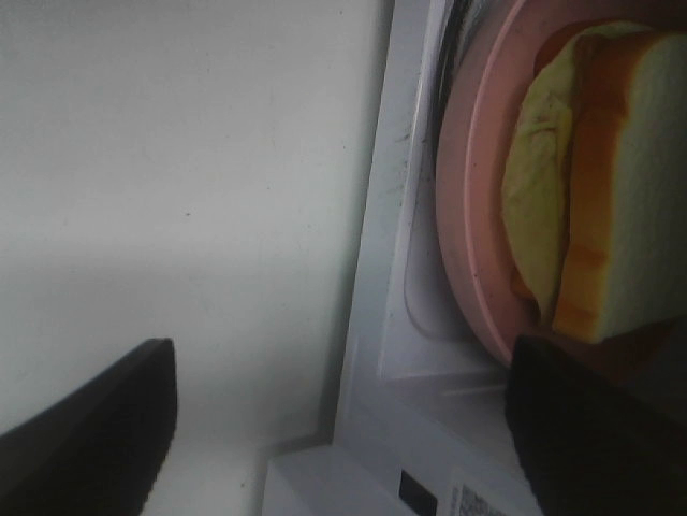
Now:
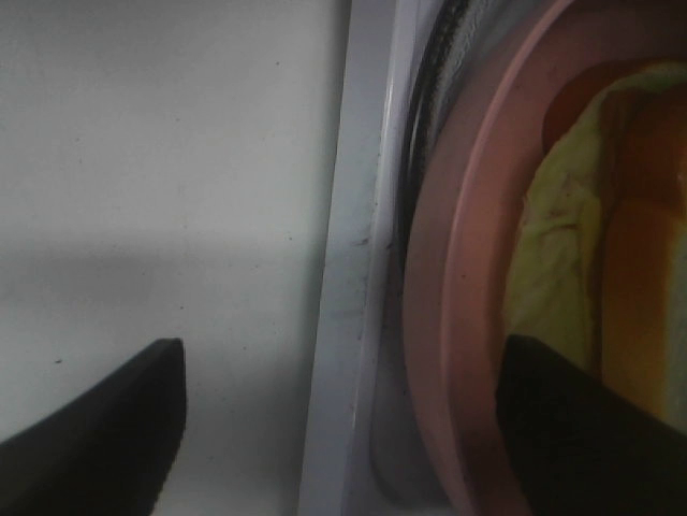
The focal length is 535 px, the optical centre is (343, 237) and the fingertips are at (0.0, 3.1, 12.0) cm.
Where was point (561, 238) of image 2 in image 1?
[544, 137]
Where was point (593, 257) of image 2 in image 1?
[565, 151]
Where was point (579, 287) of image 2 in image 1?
[555, 173]
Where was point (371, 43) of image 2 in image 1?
out of view
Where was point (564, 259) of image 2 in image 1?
[545, 153]
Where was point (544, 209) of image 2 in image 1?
[533, 115]
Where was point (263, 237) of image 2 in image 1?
[326, 142]
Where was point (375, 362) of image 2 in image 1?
[410, 224]
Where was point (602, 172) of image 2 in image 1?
[574, 91]
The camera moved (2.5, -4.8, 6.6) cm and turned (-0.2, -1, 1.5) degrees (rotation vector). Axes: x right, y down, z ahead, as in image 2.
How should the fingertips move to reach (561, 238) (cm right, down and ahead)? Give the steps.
In image 1: (544, 137)
Lens distortion: small
Without the rotation = (544, 137) rotated by (0.2, 1, -1.5) degrees = (552, 129)
Shift in y = 129 - 238 = -109 px
Pixels from centre = 129 - 237 = -108 px
Depth = (focal length × move down - pixels from centre × move ahead) / shift = (535 × (-4.8) - (-108) × 6.6) / (-109) = (-2568 - (-712.8)) / (-109) = -1855.2 / (-109) = 17.0 cm
Right of the camera = (x - centre x) × depth / focal length = (561 - 343) × 17.0 / 535 = 6.9 cm
Down from the camera = (y - centre y) × depth / focal length = (238 - 237) × 17.0 / 535 = 0.0 cm
From the fingertips = (right, down, depth) - fingertips = (6.9, 0.0, 17.0) - (0.0, 3.1, 12.0) = (6.9, -3.1, 5.0) cm
Would the fingertips close on that exact spot? no
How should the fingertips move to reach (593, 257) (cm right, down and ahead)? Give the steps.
In image 1: (565, 151)
Lens distortion: small
Without the rotation = (565, 151) rotated by (0.2, 1, -1.5) degrees = (574, 142)
Shift in y = 142 - 257 = -115 px
Pixels from centre = 142 - 237 = -95 px
Depth = (focal length × move down - pixels from centre × move ahead) / shift = (535 × (-4.8) - (-95) × 6.6) / (-115) = (-2568 - (-627)) / (-115) = -1941 / (-115) = 16.9 cm
Right of the camera = (x - centre x) × depth / focal length = (593 - 343) × 16.9 / 535 = 7.9 cm
Down from the camera = (y - centre y) × depth / focal length = (257 - 237) × 16.9 / 535 = 0.6 cm
From the fingertips = (right, down, depth) - fingertips = (7.9, 0.6, 16.9) - (0.0, 3.1, 12.0) = (7.9, -2.5, 4.9) cm
Would the fingertips close on that exact spot? no
